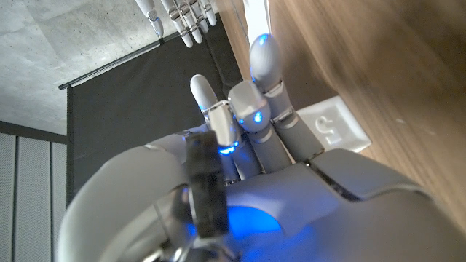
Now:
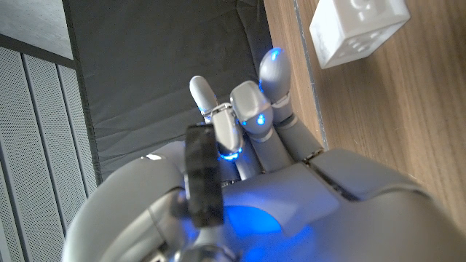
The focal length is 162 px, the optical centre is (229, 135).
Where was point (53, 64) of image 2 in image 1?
[47, 142]
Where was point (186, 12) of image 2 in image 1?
[178, 95]
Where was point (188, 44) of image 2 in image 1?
[180, 122]
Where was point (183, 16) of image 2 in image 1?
[175, 99]
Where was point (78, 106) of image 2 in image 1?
[64, 182]
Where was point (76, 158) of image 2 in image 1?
[49, 245]
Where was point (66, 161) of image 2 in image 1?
[36, 252]
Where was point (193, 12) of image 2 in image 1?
[184, 95]
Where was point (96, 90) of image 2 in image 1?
[84, 172]
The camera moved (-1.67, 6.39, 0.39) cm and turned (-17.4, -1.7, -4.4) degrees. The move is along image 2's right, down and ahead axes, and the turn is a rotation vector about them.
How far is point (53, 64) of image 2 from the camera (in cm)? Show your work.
Same point in image 1: (47, 142)
Lens distortion: small, but non-square pixels can throw off triangulation
Depth by eye ≈ 129.1 cm
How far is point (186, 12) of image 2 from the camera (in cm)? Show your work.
Same point in image 1: (178, 95)
Lens distortion: small, but non-square pixels can throw off triangulation
Depth by eye ≈ 66.4 cm
